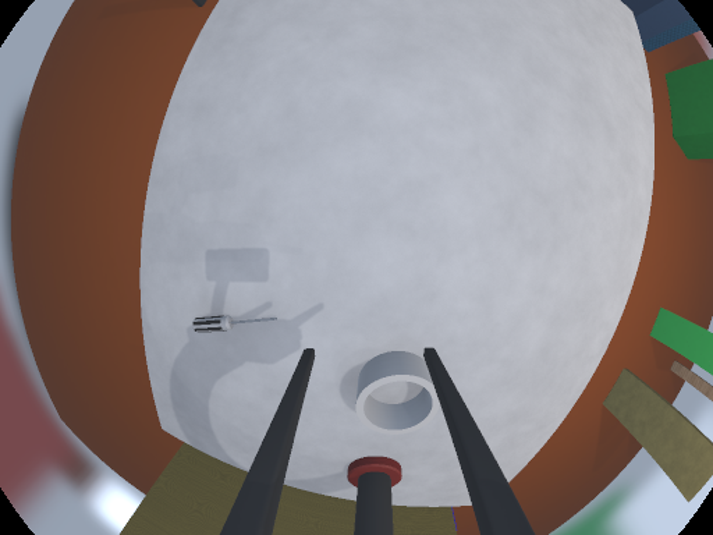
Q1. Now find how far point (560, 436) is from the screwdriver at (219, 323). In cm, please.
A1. About 214.3 cm

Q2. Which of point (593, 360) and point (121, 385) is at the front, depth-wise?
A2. Point (593, 360)

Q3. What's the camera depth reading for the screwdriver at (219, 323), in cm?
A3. About 27.7 cm

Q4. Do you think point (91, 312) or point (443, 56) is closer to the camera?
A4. Point (443, 56)

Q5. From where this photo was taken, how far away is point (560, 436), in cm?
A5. About 115.3 cm

